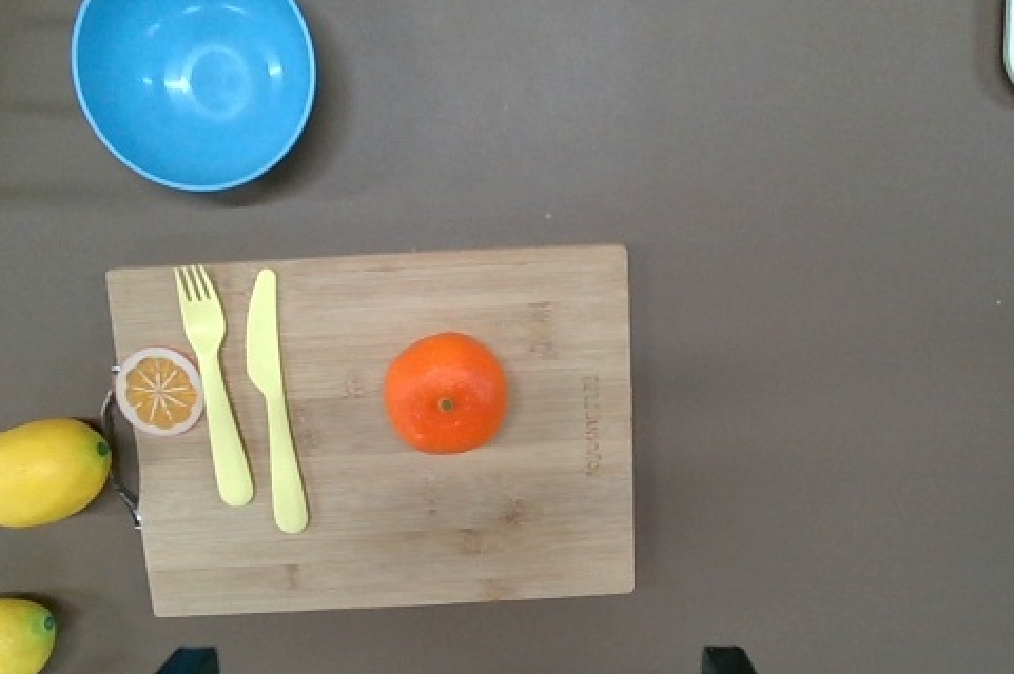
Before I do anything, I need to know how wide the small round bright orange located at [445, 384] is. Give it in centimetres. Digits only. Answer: 7.3
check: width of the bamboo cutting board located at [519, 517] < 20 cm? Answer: No.
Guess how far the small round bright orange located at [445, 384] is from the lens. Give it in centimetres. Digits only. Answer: 47.4
